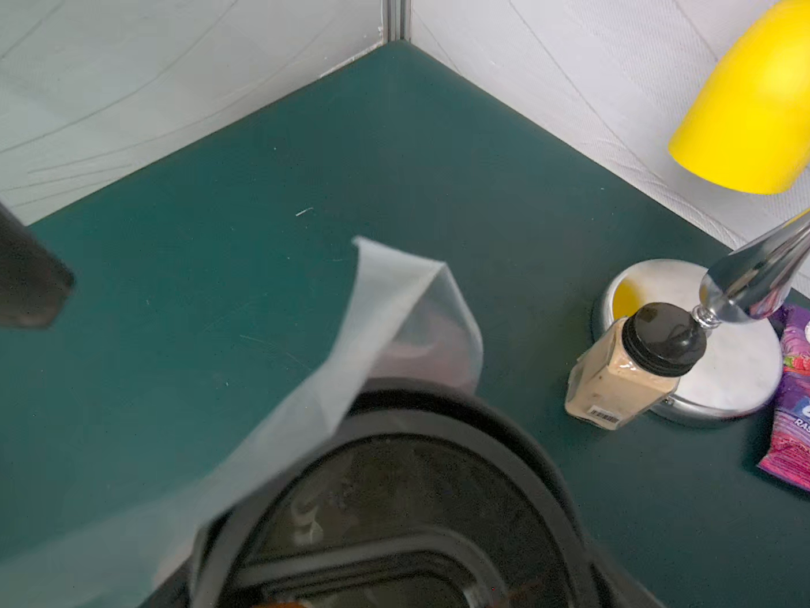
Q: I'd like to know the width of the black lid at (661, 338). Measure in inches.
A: 1.7 in
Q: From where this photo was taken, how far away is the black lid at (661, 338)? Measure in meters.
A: 0.235 m
